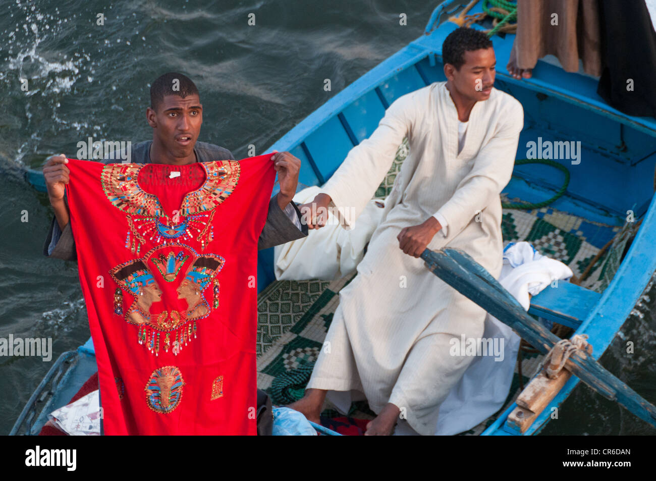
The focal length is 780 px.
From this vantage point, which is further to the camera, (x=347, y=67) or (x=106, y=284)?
(x=347, y=67)

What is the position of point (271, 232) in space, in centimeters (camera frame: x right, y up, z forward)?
(-24, 3, 337)

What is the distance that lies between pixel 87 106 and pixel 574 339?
6.26 m

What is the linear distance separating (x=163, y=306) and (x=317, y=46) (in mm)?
7044

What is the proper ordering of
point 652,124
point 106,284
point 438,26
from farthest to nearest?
point 438,26 → point 652,124 → point 106,284

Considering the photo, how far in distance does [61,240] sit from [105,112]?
5.55m

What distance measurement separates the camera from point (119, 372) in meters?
3.28

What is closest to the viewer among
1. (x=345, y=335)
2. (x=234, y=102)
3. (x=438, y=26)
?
(x=345, y=335)

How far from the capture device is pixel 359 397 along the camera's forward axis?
4.35 meters

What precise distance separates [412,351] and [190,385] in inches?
50.9

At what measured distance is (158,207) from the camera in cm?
324

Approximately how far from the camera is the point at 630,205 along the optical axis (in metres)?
5.60

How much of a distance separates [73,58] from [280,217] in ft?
21.4

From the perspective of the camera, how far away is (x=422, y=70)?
6.17 m

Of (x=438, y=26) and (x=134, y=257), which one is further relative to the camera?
(x=438, y=26)

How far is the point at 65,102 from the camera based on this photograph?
837 cm

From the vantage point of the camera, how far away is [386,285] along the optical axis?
171 inches

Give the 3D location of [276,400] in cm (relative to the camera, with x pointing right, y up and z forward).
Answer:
(-29, -89, 431)

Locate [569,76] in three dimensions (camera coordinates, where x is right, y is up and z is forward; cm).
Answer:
(178, 120, 571)

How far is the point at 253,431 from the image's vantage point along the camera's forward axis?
11.3ft

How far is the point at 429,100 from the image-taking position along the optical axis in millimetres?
4410

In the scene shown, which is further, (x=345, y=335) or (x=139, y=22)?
(x=139, y=22)

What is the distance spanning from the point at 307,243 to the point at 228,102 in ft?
13.9
